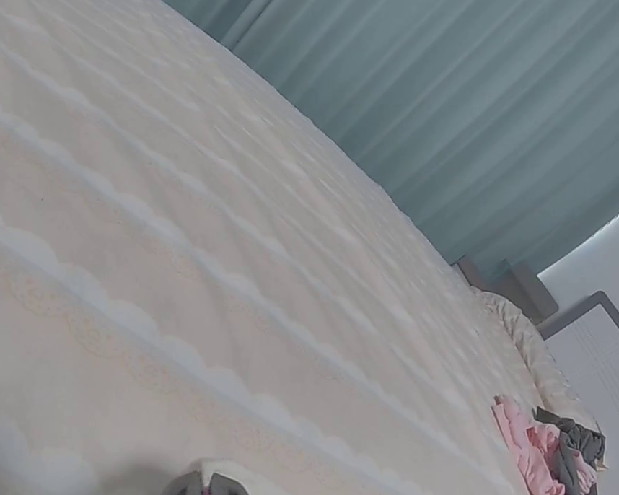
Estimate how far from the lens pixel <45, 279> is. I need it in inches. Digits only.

5.0

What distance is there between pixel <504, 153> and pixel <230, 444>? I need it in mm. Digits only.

1648

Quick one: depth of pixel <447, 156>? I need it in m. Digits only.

1.488

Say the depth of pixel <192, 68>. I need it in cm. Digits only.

53.1

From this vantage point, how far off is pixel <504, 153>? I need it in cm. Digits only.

149.2

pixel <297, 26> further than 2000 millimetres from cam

no

